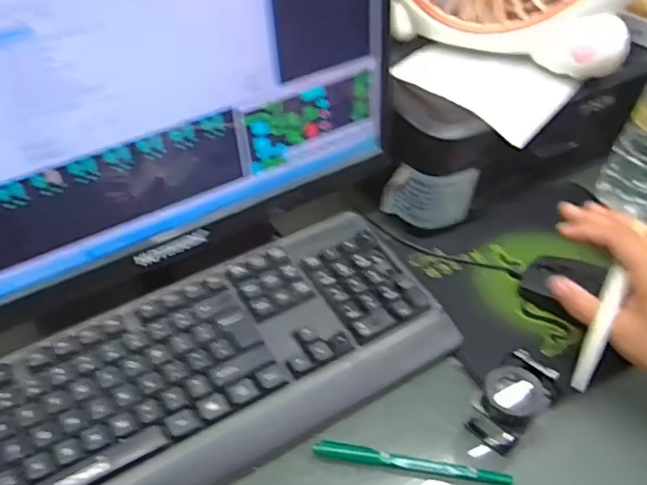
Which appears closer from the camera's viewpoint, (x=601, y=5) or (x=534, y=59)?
(x=601, y=5)

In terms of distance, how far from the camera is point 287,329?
0.444 metres

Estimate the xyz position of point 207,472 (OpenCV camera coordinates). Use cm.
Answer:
(-7.9, 15.9, 37.0)

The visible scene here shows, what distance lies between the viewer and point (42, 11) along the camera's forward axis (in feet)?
1.053

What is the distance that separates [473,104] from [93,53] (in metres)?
0.358

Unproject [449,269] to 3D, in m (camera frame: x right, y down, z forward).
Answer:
(0.118, 0.028, 0.534)

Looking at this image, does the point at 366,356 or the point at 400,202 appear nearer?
the point at 366,356

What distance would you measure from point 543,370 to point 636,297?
3.53 inches

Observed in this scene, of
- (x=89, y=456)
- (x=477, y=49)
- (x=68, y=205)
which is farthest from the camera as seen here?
(x=68, y=205)

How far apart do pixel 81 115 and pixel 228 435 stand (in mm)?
233

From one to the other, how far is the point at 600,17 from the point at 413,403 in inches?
13.82

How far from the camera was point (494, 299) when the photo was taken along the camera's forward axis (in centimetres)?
50.7

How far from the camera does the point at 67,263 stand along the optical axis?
0.397 m

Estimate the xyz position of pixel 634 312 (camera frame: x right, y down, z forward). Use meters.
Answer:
(0.222, 0.052, 0.409)

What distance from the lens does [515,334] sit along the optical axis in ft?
1.577

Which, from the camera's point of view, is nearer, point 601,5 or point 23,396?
point 23,396

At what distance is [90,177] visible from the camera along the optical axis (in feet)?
1.247

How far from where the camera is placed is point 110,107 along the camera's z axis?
36.8cm

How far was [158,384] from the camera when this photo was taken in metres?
0.392

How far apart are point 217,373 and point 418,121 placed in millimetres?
273

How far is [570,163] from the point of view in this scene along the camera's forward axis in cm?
62.6

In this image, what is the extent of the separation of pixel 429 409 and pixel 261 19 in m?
0.307

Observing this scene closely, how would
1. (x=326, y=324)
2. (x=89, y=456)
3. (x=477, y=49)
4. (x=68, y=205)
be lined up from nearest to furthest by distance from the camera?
(x=89, y=456) → (x=326, y=324) → (x=477, y=49) → (x=68, y=205)
